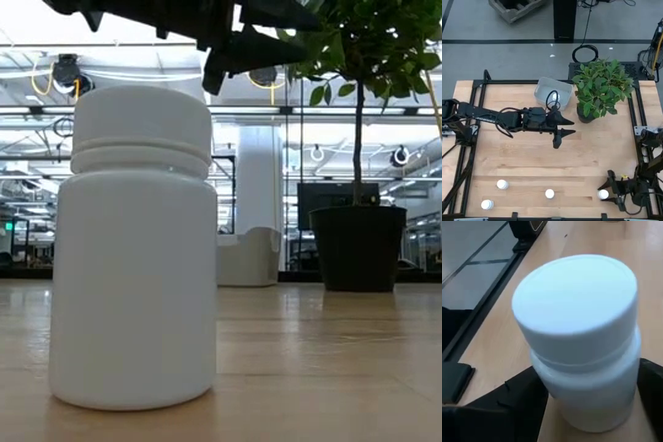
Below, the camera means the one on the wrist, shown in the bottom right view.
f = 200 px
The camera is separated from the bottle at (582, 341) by 4.5 cm.
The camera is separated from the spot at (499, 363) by 11.5 cm.
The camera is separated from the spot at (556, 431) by 8.7 cm.
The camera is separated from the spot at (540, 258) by 17.2 cm.
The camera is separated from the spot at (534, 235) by 20.4 cm.
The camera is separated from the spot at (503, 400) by 6.3 cm.
